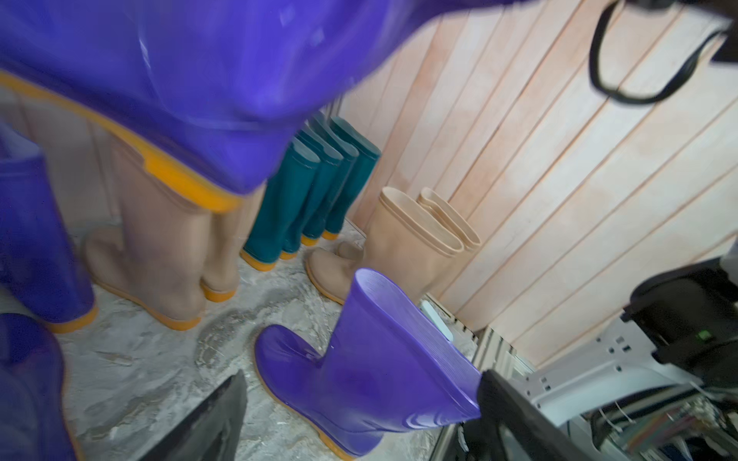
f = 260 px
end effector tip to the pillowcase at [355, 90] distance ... Not found
